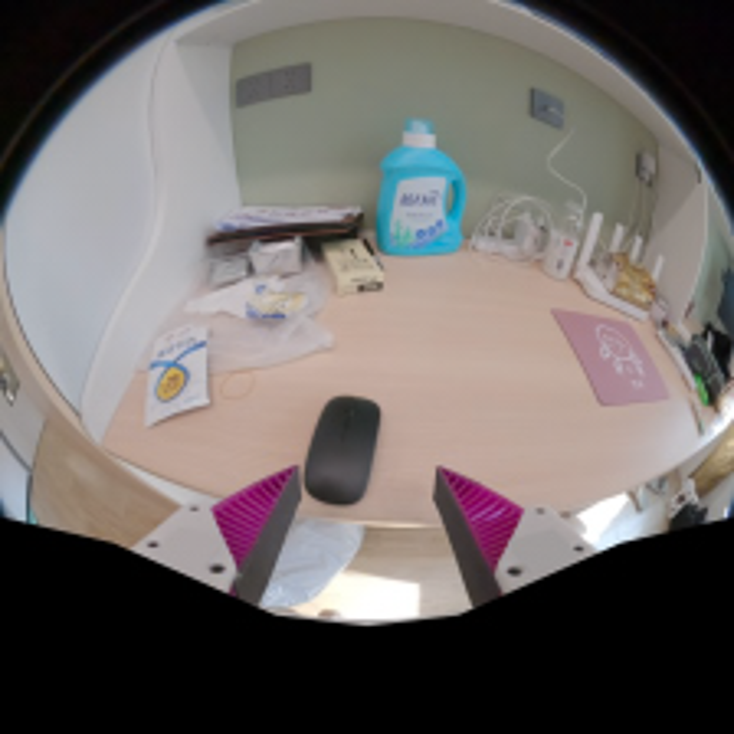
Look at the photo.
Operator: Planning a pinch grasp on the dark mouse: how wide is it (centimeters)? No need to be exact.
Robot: I'd estimate 5 cm.
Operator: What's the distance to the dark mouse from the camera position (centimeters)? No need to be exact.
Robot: Somewhere near 25 cm.
